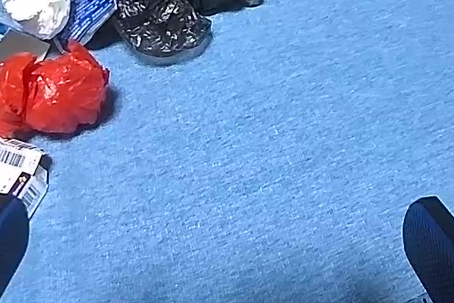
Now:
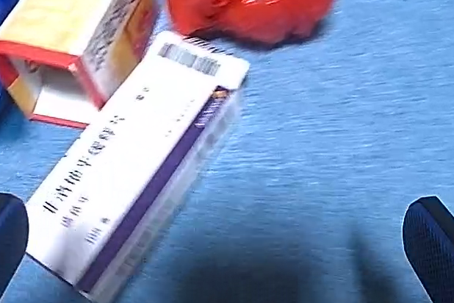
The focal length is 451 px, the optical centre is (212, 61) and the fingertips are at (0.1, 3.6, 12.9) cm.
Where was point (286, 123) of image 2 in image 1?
[76, 193]
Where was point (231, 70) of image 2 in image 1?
[31, 160]
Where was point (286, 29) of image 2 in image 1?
[71, 121]
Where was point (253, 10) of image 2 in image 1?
[41, 113]
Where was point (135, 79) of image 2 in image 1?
out of view
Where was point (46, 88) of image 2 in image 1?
out of view
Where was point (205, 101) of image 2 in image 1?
[11, 186]
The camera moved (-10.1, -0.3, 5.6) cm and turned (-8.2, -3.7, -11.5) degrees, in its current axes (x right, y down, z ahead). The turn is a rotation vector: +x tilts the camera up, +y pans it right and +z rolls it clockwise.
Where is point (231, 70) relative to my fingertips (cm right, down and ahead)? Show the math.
Same point in image 1: (31, 160)
Lens distortion: too large to triangulate
Depth ≈ 19.0 cm
Right of the camera = (x − centre x) × depth ÷ focal length = (231 − 212) × 19.0 ÷ 451 = 0.8 cm
Down from the camera = (y − centre y) × depth ÷ focal length = (70 − 61) × 19.0 ÷ 451 = 0.4 cm
Offset = (right, down, depth) − fingertips = (0.8, 0.4, 19.0) − (0.1, 3.6, 12.9) = (0.7, -3.2, 6.1) cm
Is that point where the fingertips would close? no
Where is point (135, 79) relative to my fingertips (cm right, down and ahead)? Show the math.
Same point in image 1: out of view, so can't triangulate
Depth ≈ 19.0 cm
Right of the camera = (x − centre x) × depth ÷ focal length = (135 − 212) × 19.0 ÷ 451 = -3.2 cm
Down from the camera = (y − centre y) × depth ÷ focal length = (79 − 61) × 19.0 ÷ 451 = 0.8 cm
Offset = (right, down, depth) − fingertips = (-3.2, 0.8, 19.0) − (0.1, 3.6, 12.9) = (-3.3, -2.8, 6.1) cm
Is that point where the fingertips would close? no
